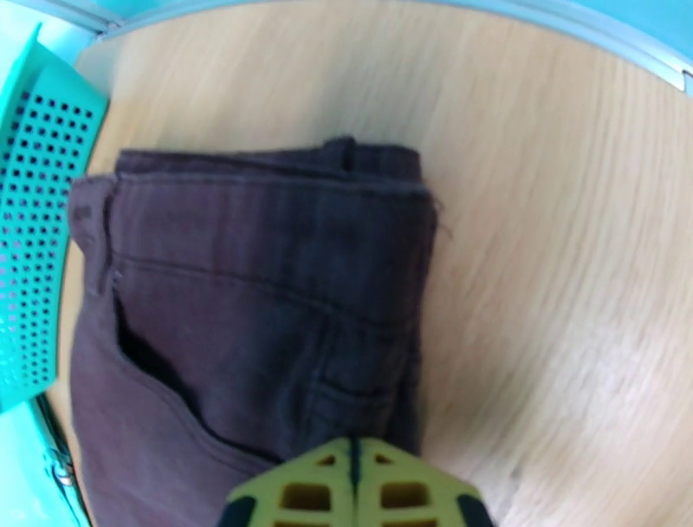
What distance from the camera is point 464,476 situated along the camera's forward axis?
10.7 centimetres

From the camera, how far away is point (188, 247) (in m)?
0.113

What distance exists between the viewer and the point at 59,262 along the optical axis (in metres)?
0.222

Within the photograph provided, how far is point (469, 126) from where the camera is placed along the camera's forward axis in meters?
0.110

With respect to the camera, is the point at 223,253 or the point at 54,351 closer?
the point at 223,253

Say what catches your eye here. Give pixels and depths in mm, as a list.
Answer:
- trousers (260, 287): 108 mm

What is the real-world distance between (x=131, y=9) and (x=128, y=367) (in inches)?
18.45

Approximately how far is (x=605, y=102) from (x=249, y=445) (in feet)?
0.562

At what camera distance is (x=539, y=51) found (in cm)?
9.9

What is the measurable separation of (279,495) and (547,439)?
8.6 centimetres

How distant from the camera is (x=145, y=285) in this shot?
0.399ft

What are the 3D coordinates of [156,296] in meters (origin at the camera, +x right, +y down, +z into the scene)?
(-0.076, 0.008, 0.122)

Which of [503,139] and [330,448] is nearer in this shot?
[330,448]

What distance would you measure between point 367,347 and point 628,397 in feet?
0.288

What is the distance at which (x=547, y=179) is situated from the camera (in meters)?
0.100

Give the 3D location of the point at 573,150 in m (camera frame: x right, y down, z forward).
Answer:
(0.069, -0.040, 0.096)

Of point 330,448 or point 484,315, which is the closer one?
point 330,448

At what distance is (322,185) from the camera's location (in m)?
0.097
